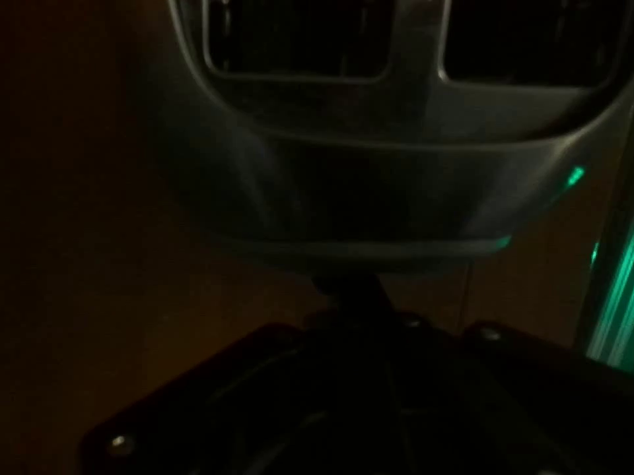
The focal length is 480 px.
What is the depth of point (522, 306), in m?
0.31
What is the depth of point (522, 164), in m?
0.11
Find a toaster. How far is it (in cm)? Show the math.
Pixel: (408, 188)
Opposite edges: (150, 135), (602, 135)
Apparent span = 602 - 150 = 452 px
Physical span ≈ 10.4 cm
Distance = focal length * physical span / apparent span = 480 * 10.4 / 452 = 11.0 cm
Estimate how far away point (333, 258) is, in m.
0.12
